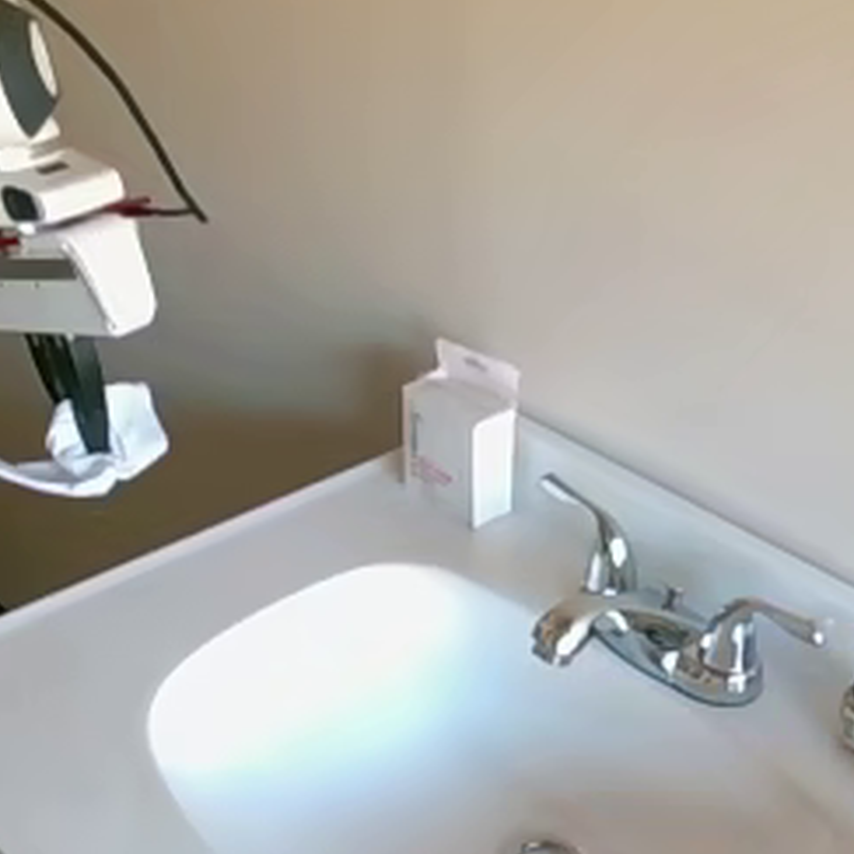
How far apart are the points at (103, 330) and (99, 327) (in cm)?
0.3
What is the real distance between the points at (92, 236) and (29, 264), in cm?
7.4
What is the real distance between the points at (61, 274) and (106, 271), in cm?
4.5
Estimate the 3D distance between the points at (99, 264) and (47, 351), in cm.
11.8
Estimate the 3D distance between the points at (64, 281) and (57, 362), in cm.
8.0
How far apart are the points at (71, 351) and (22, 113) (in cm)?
19.8
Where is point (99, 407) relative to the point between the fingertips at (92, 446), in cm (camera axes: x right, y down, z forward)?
1.0, -2.7, -1.6
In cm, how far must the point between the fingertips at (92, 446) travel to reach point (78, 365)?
6.9
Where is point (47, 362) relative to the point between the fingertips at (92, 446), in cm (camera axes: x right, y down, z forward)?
-2.3, -5.8, -3.4
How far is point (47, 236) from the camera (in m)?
0.88
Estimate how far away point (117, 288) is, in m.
0.89
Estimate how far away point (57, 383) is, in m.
0.98
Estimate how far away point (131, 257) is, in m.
0.90
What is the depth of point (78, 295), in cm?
90.7
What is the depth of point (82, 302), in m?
0.91
